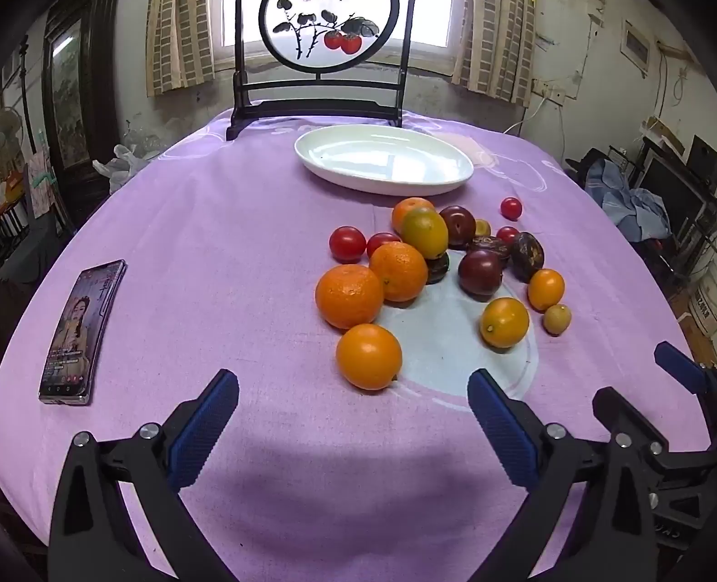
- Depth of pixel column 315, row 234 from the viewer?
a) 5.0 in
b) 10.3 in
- b)
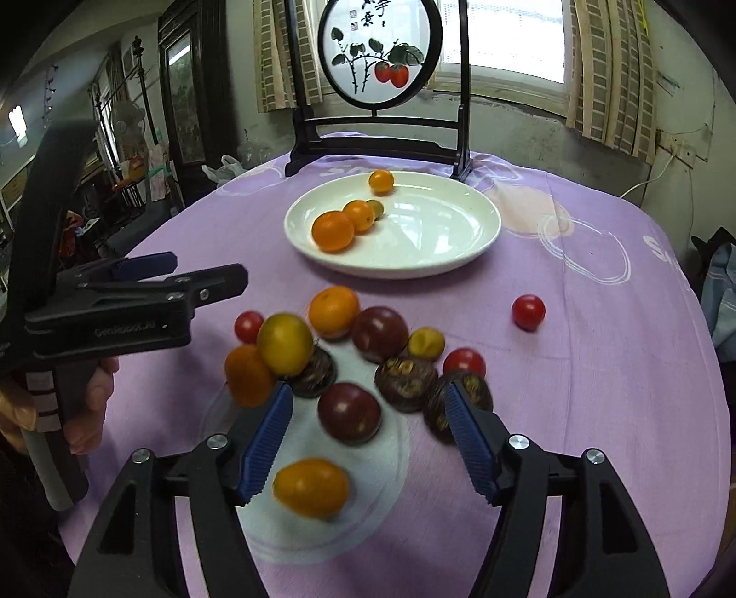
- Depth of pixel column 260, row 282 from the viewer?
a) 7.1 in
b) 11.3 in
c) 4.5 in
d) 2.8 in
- b)
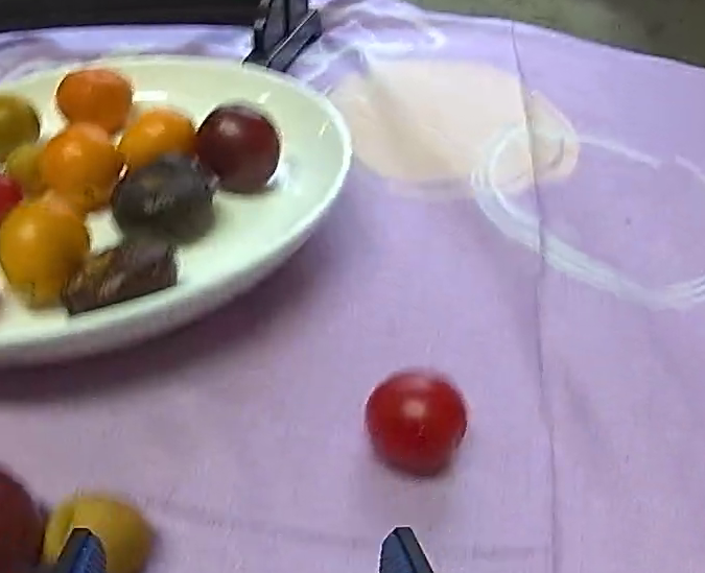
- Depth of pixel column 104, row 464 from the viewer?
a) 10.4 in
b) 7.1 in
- b)
